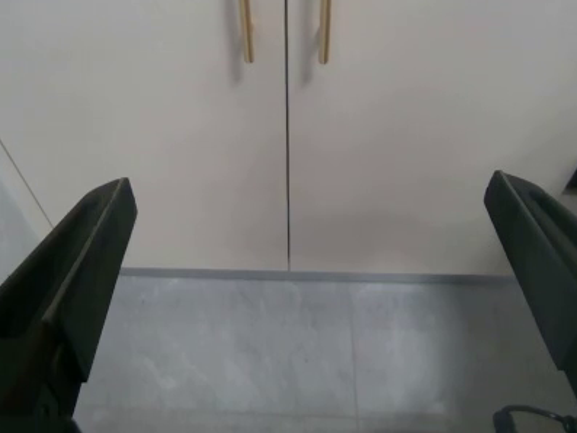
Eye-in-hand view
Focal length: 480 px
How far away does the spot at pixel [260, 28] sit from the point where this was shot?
0.49 metres
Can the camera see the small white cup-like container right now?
no
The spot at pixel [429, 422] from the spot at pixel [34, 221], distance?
0.71 metres
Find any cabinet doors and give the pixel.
[287, 90]
